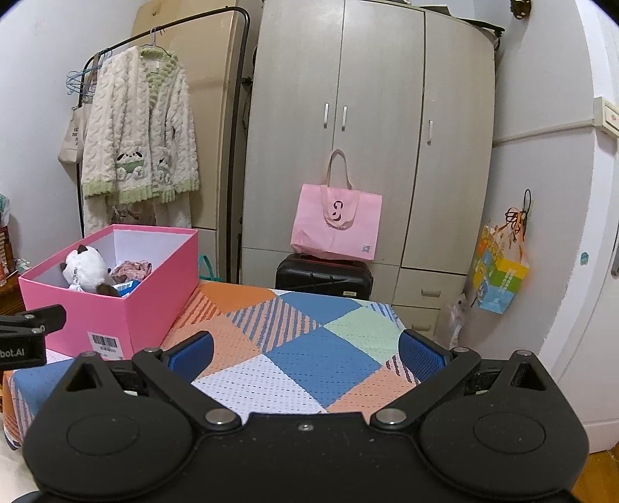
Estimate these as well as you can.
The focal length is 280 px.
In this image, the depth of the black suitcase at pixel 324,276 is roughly 1.017 m.
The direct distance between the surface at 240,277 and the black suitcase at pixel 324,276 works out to 0.499 m.
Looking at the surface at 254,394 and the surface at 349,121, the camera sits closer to the surface at 254,394.
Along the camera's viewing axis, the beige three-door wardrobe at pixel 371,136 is 1.028 m out.
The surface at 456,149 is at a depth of 0.999 m.
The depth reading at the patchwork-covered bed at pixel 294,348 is 0.397 m.
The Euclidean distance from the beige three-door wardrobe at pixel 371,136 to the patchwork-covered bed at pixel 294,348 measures 0.936 m.
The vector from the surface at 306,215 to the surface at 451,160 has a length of 0.646 m.
